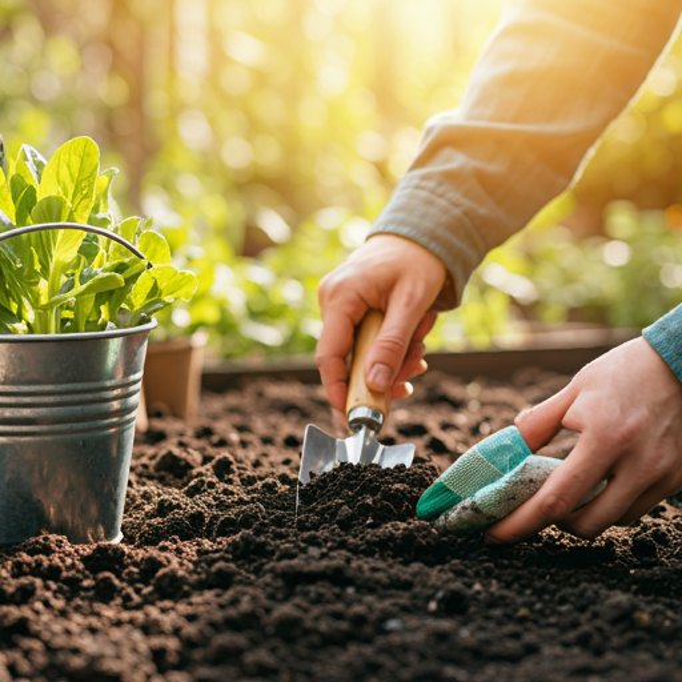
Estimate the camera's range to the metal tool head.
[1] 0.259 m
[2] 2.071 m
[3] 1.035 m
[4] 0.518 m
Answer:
3
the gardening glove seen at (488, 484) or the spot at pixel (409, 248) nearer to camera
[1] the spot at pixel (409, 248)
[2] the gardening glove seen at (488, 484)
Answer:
2
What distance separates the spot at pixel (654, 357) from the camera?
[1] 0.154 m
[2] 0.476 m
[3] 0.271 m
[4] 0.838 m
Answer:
4
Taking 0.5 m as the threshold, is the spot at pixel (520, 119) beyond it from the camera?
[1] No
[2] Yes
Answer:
2
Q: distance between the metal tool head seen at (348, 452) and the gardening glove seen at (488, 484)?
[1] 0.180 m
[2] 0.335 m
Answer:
1
